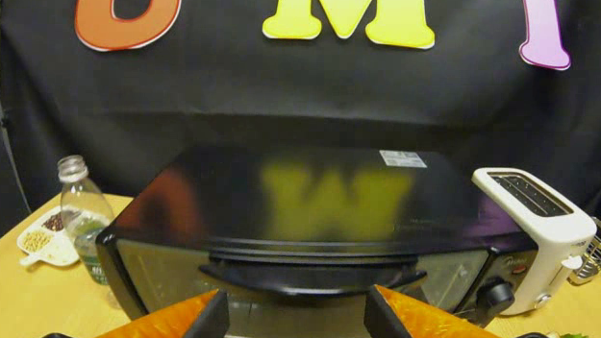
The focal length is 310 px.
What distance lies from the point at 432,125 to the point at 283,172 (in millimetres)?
415

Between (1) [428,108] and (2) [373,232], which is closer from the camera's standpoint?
(2) [373,232]

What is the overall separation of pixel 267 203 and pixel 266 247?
0.057 metres

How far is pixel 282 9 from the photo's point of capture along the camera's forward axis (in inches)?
20.22

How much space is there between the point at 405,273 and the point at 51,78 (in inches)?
31.18

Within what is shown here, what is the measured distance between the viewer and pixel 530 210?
276 millimetres

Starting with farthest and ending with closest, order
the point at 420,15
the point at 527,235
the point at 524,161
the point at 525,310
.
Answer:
the point at 524,161 > the point at 420,15 > the point at 525,310 > the point at 527,235

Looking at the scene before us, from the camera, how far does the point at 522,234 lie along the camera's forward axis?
0.601 ft

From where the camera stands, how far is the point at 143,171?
0.602 metres

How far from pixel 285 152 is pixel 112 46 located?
49.1cm

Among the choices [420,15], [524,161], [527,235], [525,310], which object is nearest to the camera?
[527,235]

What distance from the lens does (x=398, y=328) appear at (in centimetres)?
10.0

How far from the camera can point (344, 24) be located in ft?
1.729

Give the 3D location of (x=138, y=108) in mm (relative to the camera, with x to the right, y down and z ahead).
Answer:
(-330, -139, 552)

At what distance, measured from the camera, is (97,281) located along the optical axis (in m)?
0.267

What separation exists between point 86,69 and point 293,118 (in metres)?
0.477

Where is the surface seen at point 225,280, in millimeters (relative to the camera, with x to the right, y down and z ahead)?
(-42, 71, 157)

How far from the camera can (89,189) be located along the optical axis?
0.834 ft

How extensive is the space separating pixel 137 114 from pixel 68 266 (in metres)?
0.365

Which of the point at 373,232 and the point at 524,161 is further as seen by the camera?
the point at 524,161

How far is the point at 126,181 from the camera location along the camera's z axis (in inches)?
24.21

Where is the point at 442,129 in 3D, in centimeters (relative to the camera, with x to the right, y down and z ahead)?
(28.9, -9.1, 57.1)

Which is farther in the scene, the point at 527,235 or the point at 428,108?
the point at 428,108
